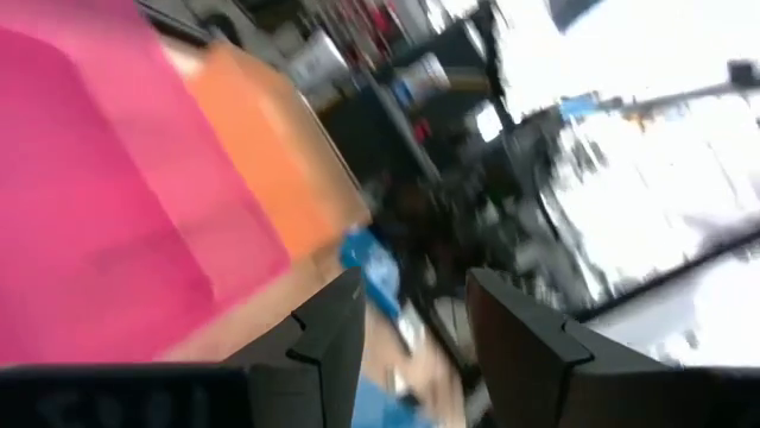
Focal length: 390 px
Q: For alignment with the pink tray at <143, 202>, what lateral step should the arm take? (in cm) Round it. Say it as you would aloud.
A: left by seventeen centimetres
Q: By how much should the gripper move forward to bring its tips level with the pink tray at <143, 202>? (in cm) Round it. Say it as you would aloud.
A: fourteen centimetres
